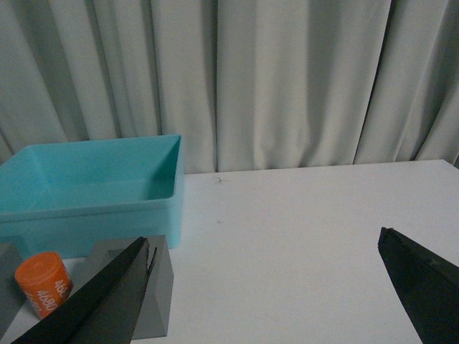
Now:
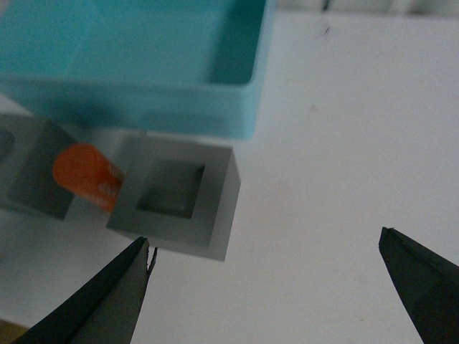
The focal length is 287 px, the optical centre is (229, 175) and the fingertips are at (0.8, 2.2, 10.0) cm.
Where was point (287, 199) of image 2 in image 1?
[211, 279]
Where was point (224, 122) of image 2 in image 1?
[156, 230]
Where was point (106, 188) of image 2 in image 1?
[60, 286]
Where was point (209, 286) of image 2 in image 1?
out of view
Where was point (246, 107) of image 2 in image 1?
[172, 215]
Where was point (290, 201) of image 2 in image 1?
[213, 280]
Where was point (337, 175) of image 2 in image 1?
[244, 258]
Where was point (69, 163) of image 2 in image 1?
[35, 264]
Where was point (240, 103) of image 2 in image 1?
[167, 211]
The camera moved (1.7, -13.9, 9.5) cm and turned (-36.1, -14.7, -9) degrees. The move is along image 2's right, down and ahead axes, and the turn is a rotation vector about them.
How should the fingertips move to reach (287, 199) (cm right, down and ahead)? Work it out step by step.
In image 1: (211, 279)
Lens distortion: small
With the camera's turn undone = (211, 279) rotated by (36.1, 14.7, 9) degrees = (286, 94)
Disparity in y = 94 - 199 = -105 px
Pixels from centre = 94 - 175 = -81 px
Depth = (focal length · move down - pixels from centre · move ahead) / disparity = (287 · (-13.9) - (-81) · 9.5) / (-105) = (-3989.3 - (-769.5)) / (-105) = -3219.8 / (-105) = 30.7 cm
Right of the camera = (x - centre x) · depth / focal length = (287 - 229) · 30.7 / 287 = 6.2 cm
Down from the camera = (y - centre y) · depth / focal length = (199 - 175) · 30.7 / 287 = 2.6 cm
From the fingertips = (right, down, depth) - fingertips = (6.2, 2.6, 30.7) - (0.8, 2.2, 10.0) = (5.4, 0.4, 20.7) cm
Would closing now pinch that exact spot? no
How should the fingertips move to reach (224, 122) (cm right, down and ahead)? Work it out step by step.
In image 1: (156, 230)
Lens distortion: small
With the camera's turn undone = (156, 230) rotated by (36.1, 14.7, 9) degrees = (237, 33)
Disparity in y = 33 - 122 = -89 px
Pixels from centre = 33 - 175 = -142 px
Depth = (focal length · move down - pixels from centre · move ahead) / disparity = (287 · (-13.9) - (-142) · 9.5) / (-89) = (-3989.3 - (-1349)) / (-89) = -2640.3 / (-89) = 29.7 cm
Right of the camera = (x - centre x) · depth / focal length = (224 - 229) · 29.7 / 287 = -0.5 cm
Down from the camera = (y - centre y) · depth / focal length = (122 - 175) · 29.7 / 287 = -5.5 cm
From the fingertips = (right, down, depth) - fingertips = (-0.5, -5.5, 29.7) - (0.8, 2.2, 10.0) = (-1.3, -7.7, 19.7) cm
Would closing now pinch that exact spot? no
